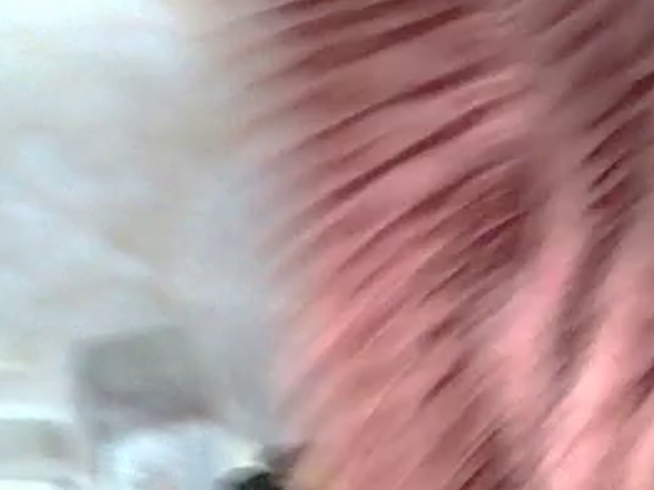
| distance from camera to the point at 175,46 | 12.0 in |
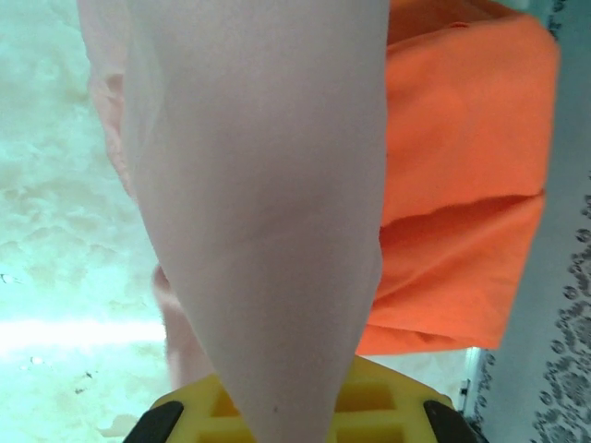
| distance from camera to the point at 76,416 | 12.3 in |
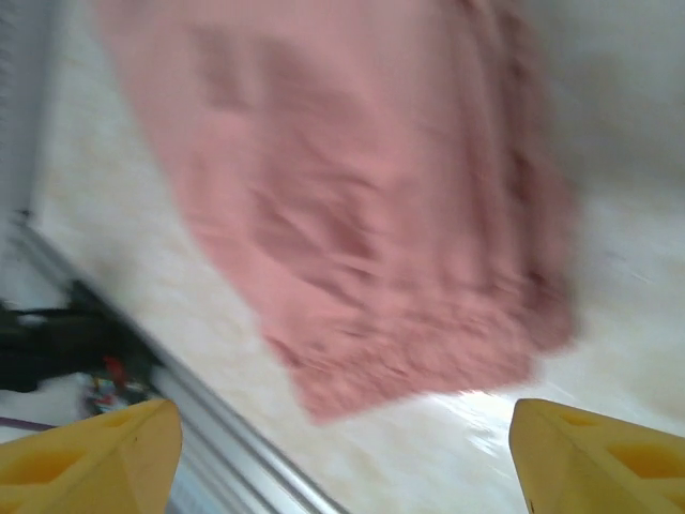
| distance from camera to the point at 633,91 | 7.3 in |
